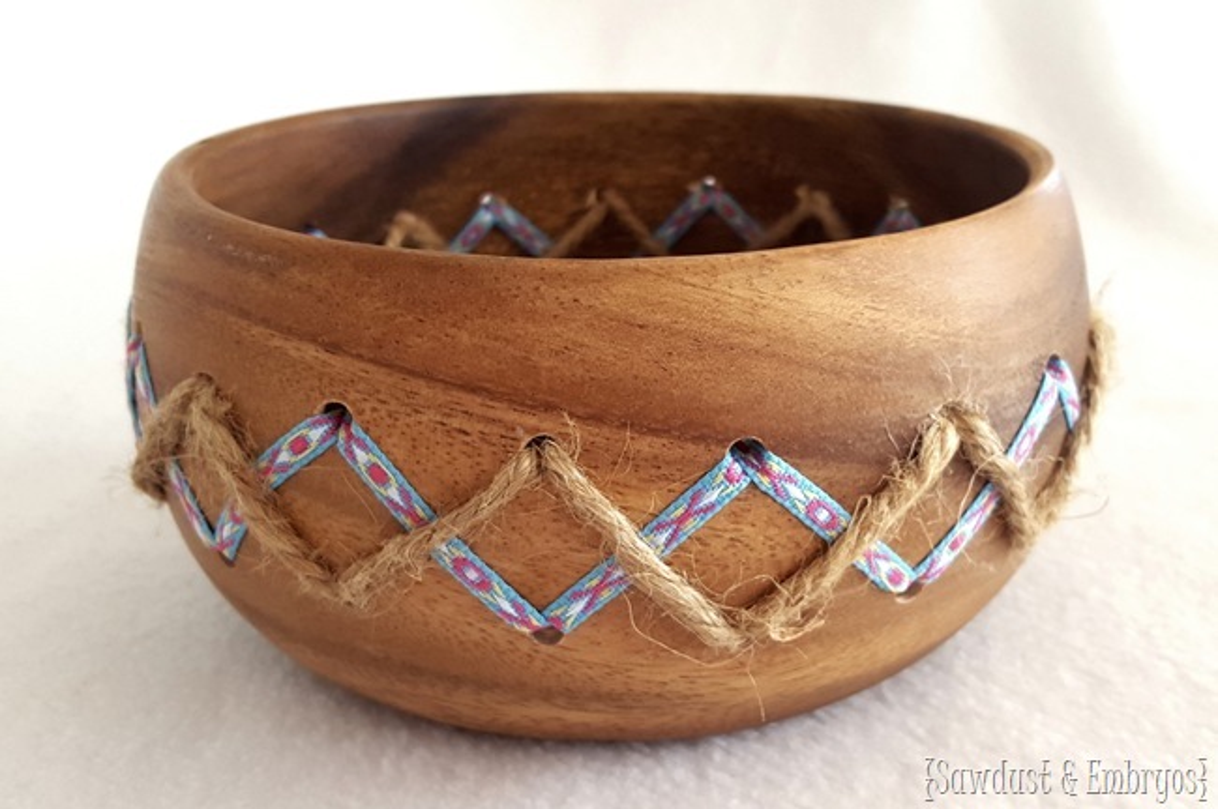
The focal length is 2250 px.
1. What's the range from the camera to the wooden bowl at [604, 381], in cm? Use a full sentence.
In this image, the depth of the wooden bowl at [604, 381] is roughly 37.1 centimetres.
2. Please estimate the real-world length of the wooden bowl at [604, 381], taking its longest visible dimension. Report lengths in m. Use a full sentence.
Physically, the wooden bowl at [604, 381] is about 0.166 metres in length.
